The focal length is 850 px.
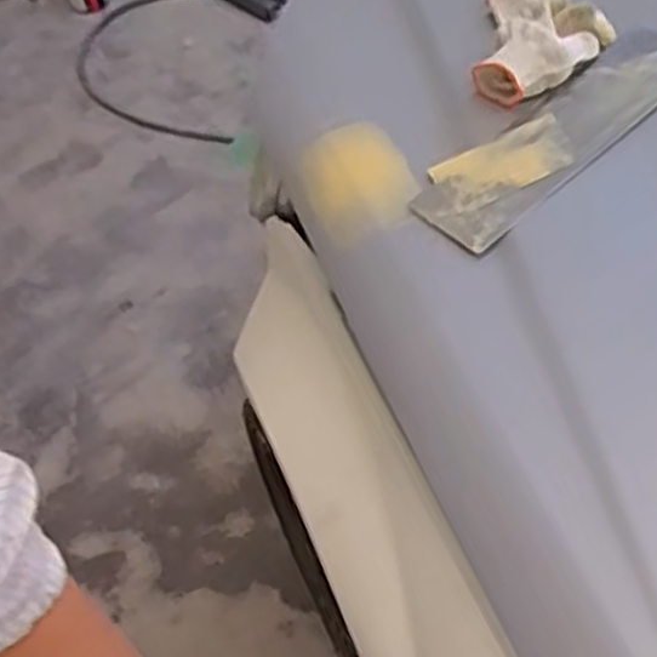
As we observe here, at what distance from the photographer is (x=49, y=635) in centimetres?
37.7

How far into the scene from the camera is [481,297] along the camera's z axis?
2.458 feet

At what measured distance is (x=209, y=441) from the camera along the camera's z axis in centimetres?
163.6

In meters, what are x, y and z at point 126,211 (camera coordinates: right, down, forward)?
(-0.383, -0.219, 1.892)

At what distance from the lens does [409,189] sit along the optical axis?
0.830m

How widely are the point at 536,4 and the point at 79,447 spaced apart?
3.723 ft

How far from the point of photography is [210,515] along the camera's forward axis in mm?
1557

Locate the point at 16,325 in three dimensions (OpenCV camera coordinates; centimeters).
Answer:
(-56.4, 1.0, 178.0)

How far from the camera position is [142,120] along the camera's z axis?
205.4 cm

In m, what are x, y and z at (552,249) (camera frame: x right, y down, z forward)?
(0.196, -0.069, 0.736)

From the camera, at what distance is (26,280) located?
1.819 meters

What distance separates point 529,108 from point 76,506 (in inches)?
43.32

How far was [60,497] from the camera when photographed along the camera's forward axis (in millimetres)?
1590

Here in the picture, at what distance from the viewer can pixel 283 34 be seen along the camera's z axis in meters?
2.055

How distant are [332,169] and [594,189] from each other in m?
0.260

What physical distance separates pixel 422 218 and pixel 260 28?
4.514 feet

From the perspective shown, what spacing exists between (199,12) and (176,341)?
811 mm
